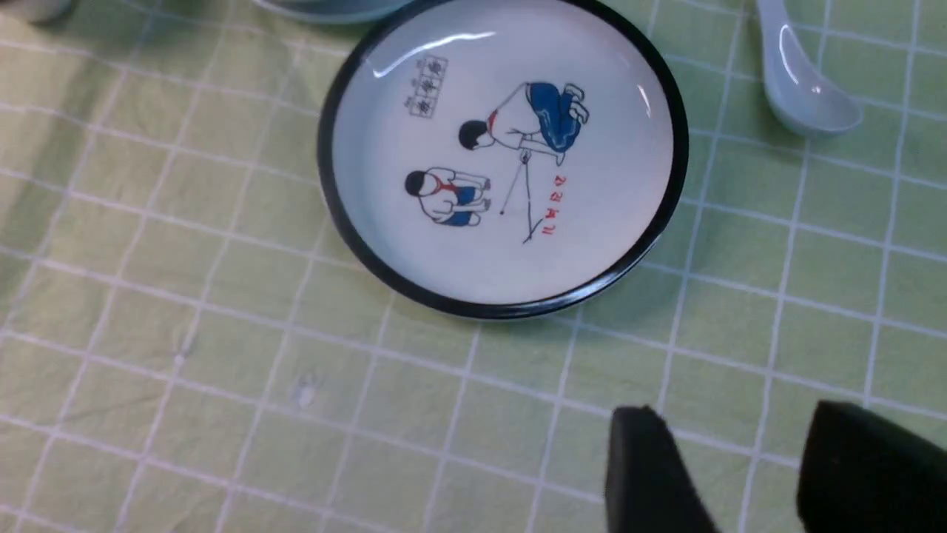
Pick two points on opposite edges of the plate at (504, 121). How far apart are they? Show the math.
Actual size ≈ 18.9 cm
Edges: (317, 159), (686, 159)
Apparent size = 686 - 317 = 369 px
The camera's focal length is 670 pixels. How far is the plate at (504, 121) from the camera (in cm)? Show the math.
Depth = focal length · actual size / apparent size = 670 · 18.9 / 369 = 34.3 cm
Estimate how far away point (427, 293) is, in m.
0.325
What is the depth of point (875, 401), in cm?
32.5
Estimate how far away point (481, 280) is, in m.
0.339
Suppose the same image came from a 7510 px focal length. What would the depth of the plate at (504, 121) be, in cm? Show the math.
Depth = focal length · actual size / apparent size = 7510 · 18.9 / 369 = 384.7 cm
